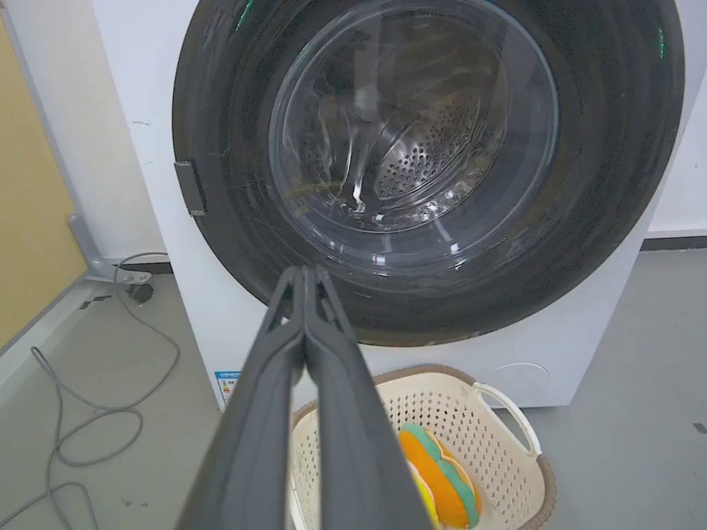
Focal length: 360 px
The perforated steel drum at 425,146 has a depth from the camera of 0.440 m.
Going straight from the perforated steel drum at 425,146 to the spot at pixel 401,170 covers 0.039 m.
Comparing how far the spot at pixel 192,104 and the spot at pixel 40,379 are from the camera, the nearer is the spot at pixel 192,104.
The depth of the spot at pixel 102,157 exceeds that of the spot at pixel 236,230 by 0.462 m.
Relative to the camera, the spot at pixel 401,170 sits at a depth of 0.454 m.
